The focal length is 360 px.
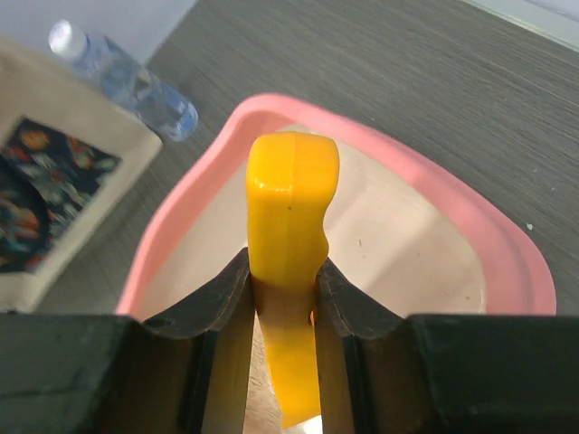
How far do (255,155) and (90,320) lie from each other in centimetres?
5.7

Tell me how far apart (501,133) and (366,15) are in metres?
0.213

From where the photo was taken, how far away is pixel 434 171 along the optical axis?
20.5 centimetres

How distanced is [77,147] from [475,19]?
484 millimetres

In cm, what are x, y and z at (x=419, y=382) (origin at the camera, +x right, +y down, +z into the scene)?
(1.4, 1.8, 3.8)

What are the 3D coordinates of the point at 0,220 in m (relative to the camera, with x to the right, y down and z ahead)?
(-0.359, 0.004, 0.433)

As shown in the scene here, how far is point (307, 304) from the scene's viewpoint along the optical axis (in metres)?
0.118

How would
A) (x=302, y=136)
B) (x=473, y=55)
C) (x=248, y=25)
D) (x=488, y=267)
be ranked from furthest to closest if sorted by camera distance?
1. (x=248, y=25)
2. (x=473, y=55)
3. (x=488, y=267)
4. (x=302, y=136)

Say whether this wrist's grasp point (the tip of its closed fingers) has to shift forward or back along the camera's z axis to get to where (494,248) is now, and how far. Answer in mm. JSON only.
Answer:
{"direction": "forward", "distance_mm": 20}

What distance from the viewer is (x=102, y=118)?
442mm

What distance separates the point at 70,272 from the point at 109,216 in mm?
105

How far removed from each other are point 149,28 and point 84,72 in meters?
0.287

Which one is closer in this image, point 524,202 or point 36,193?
point 524,202

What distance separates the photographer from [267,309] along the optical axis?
0.391ft

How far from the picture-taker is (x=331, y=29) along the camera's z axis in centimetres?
43.2

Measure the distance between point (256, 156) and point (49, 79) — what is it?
40.6 centimetres

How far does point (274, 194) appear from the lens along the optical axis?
0.271 ft

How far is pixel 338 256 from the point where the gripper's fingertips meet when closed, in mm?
215

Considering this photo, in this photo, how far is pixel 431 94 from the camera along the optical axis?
0.360 meters

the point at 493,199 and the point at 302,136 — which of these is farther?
the point at 493,199

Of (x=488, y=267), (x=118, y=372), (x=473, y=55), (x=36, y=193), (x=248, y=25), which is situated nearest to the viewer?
(x=118, y=372)

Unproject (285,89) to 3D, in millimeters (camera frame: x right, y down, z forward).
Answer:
(-7, -157, 439)

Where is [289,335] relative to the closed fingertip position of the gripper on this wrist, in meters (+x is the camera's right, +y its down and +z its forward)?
(0.002, 0.026, -0.018)

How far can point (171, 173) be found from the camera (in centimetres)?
48.4

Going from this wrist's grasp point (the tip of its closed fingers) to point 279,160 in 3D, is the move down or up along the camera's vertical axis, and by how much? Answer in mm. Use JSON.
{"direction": "up", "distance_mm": 31}

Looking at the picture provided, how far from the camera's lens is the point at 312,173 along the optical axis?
3.26 inches

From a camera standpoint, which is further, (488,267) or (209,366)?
(488,267)
